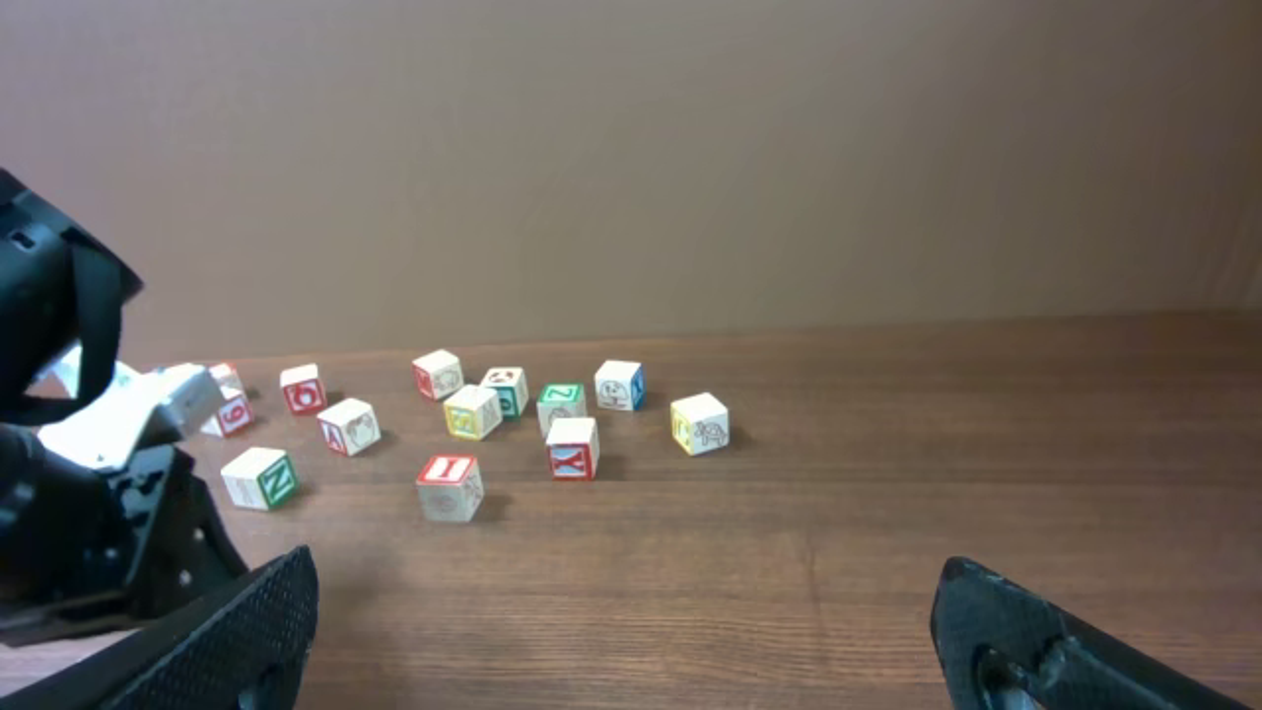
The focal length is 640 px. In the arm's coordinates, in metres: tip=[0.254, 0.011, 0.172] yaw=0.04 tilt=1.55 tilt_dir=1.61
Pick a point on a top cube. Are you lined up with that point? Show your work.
Top cube: pixel (620, 375)
Spot straight below the gripper: below the image
Offset right in the image ≈ -0.018 m
Offset up in the image ≈ 0.375 m
Image right, in the arm's axes = (cos(yaw), sin(yaw)) = (cos(0.04), sin(0.04)) = (0.999, 0.040)
Image up, in the arm's axes = (-sin(yaw), cos(yaw)) = (-0.040, 0.999)
Move = offset right · image right + offset up · image up = -0.018 · (0.999, 0.040) + 0.375 · (-0.040, 0.999) = (-0.033, 0.374) m
Target = tip + move = (0.254, 0.011) + (-0.033, 0.374) = (0.221, 0.385) m
Length of the move = √((-0.033)² + 0.374²) = 0.375 m
Lined up (within 0.02 m)? 0.375 ≥ 0.02, so no
